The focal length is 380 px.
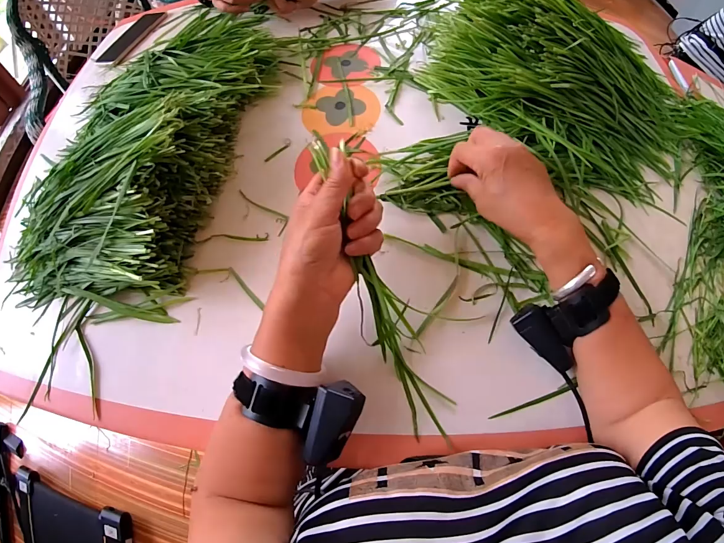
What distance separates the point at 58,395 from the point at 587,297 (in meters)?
0.575

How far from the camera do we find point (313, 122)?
0.437 metres

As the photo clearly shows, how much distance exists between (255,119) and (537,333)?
40.5cm

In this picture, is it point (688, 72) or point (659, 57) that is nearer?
point (688, 72)

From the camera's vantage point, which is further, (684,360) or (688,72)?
(688,72)

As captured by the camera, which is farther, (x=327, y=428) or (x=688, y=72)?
(x=688, y=72)

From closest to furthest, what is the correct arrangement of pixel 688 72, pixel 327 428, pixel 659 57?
1. pixel 327 428
2. pixel 688 72
3. pixel 659 57

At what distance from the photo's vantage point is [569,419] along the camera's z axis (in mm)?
312

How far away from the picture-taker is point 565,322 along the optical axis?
30.1 centimetres

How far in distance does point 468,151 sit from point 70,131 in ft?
2.079

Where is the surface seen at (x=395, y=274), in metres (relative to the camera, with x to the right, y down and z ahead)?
(0.032, 0.002, 0.371)

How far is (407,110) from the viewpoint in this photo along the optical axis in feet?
1.439

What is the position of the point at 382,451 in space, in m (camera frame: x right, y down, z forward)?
(0.018, 0.163, 0.317)

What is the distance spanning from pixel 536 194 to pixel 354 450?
10.94 inches

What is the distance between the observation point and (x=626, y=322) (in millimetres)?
263

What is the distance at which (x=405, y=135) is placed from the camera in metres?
0.427

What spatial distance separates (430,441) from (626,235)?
12.94 inches

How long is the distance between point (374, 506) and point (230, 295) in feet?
0.821

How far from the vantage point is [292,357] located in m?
0.279

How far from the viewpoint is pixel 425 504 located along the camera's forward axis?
21.8 centimetres

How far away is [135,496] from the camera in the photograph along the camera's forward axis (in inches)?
35.39

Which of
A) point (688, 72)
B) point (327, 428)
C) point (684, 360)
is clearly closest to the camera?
point (327, 428)

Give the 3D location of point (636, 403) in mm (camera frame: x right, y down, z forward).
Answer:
(230, 107, 244)
